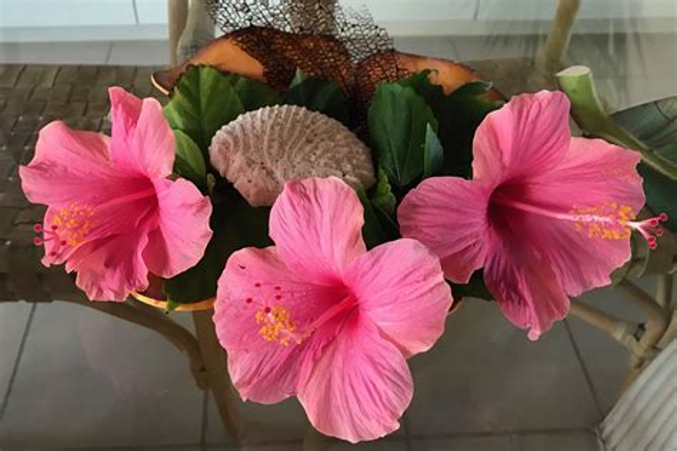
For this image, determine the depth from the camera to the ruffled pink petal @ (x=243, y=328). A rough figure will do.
0.63 m.
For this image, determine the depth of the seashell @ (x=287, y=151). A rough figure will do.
0.69 m.
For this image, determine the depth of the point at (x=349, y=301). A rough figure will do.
0.64 m.
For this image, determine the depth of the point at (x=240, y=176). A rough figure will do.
0.70 m.
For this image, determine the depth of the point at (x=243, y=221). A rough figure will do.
0.71 m.
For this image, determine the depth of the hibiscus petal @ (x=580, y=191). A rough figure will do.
0.67 m.
